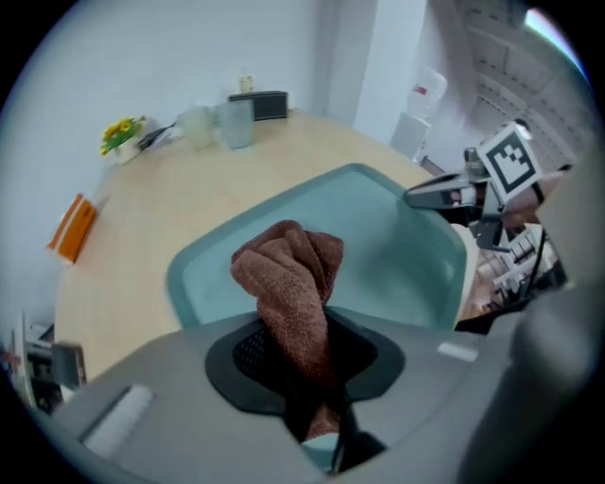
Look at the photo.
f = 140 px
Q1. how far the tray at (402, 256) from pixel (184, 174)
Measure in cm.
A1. 38.2 centimeters.

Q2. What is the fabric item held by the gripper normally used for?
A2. Wiping or drying things

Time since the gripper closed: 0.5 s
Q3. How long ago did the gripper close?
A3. 0.5 seconds

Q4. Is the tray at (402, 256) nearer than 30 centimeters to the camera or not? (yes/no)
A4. Yes.

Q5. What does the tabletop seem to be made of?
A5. Wood or wood laminate

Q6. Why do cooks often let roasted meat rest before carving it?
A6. So it keeps its juices

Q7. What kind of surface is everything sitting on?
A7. It is a light wood-coloured table next to a pale wall.

